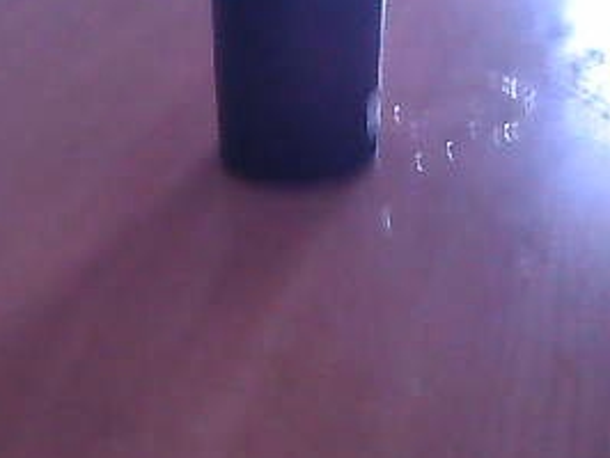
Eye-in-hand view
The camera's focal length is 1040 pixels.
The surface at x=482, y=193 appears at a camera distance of 0.393 meters.
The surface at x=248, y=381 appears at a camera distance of 0.307 meters.
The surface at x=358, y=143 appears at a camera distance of 0.411 meters.
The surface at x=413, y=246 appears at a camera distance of 0.365 meters.
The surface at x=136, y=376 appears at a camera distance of 0.311 meters.
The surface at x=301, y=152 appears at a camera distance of 0.405 meters.
